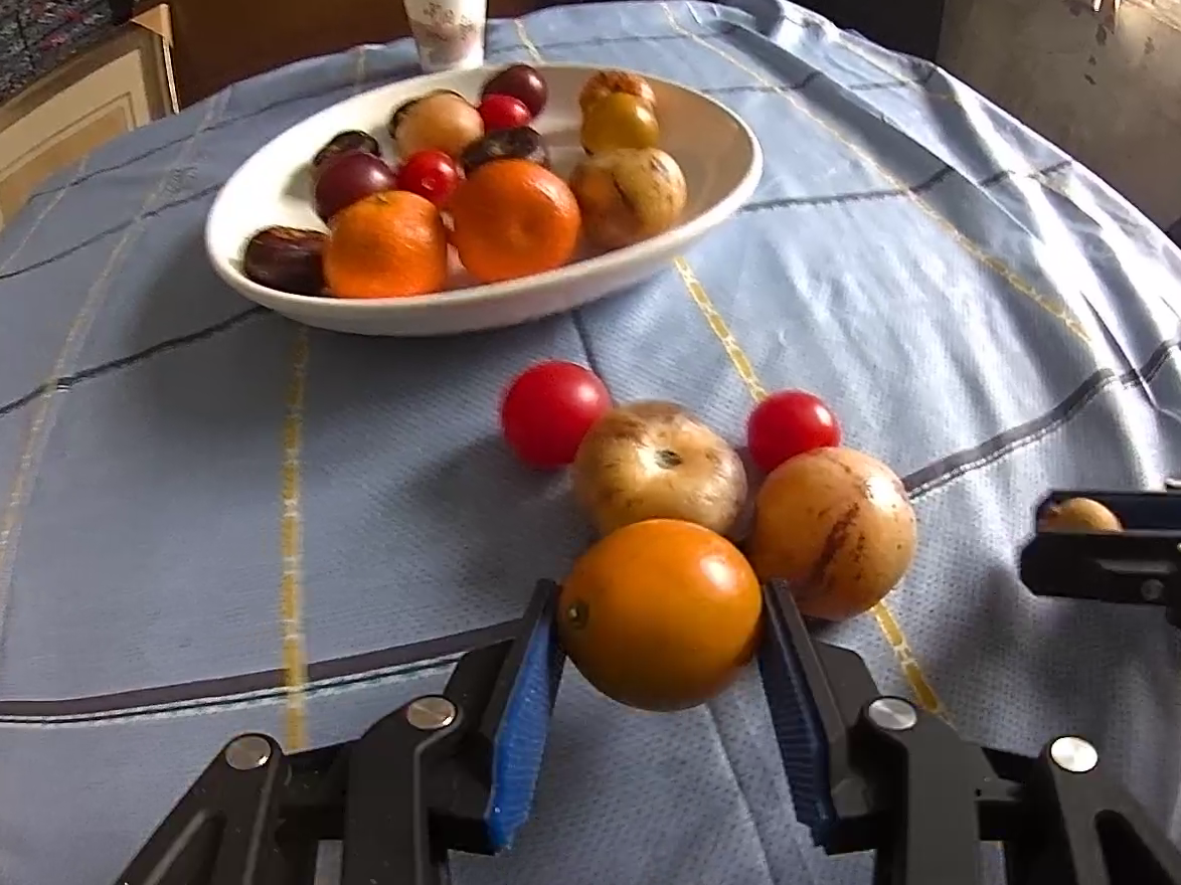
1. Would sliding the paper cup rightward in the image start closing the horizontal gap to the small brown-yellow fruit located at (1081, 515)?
Yes.
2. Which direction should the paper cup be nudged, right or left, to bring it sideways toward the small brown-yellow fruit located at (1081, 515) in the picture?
Right.
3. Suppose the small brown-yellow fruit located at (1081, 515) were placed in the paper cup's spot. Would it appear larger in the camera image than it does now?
No.
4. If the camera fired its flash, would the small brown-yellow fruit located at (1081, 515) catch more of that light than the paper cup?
Yes.
